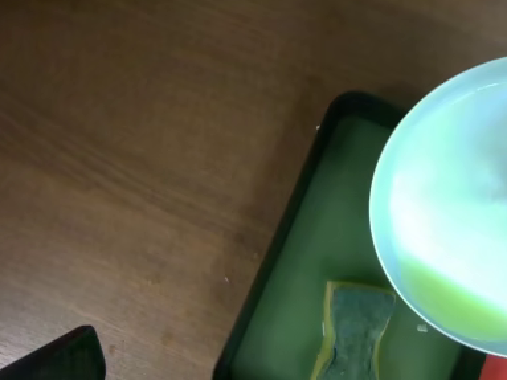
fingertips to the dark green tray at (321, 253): 0.275m
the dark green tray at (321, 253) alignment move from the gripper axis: 0.003m to the right / 0.135m down
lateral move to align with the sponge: 0.034m to the right
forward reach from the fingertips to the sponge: 0.197m
